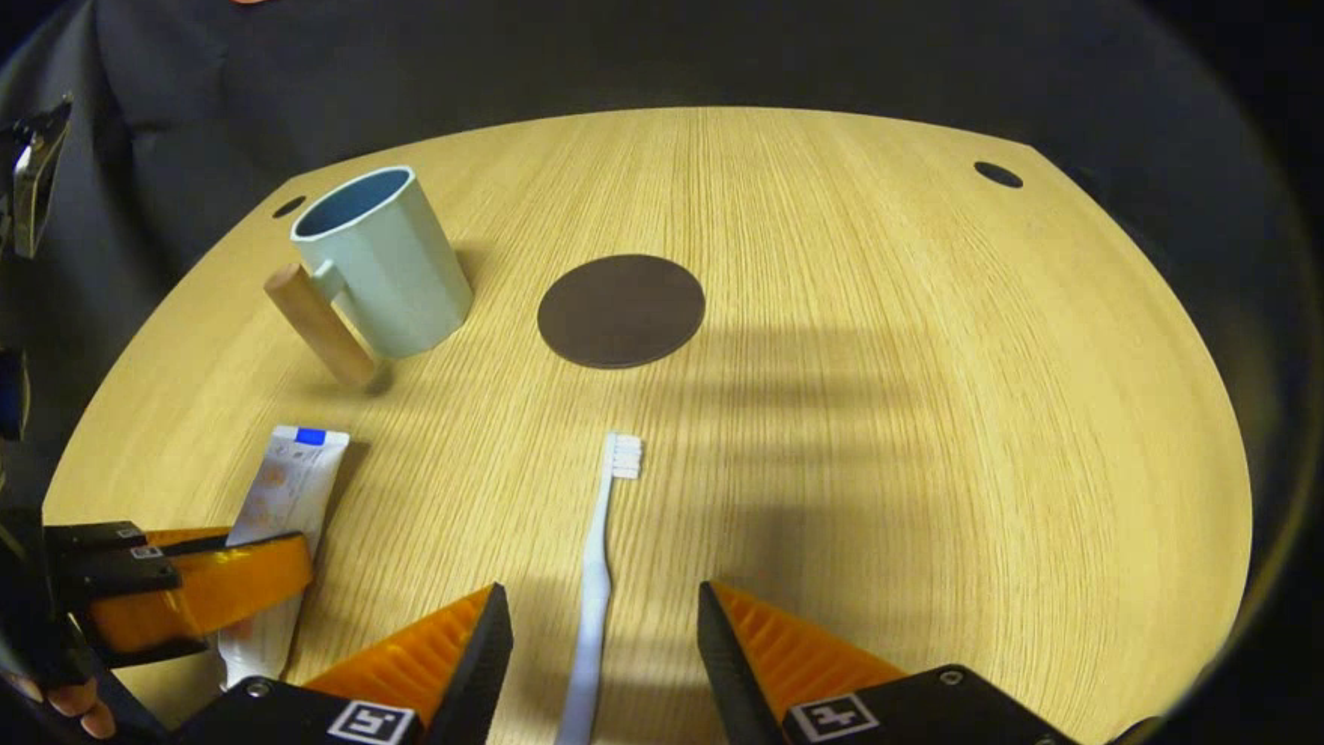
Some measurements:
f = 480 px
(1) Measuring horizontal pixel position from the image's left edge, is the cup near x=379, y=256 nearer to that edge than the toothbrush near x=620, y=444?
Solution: yes
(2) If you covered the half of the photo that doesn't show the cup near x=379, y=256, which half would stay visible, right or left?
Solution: left
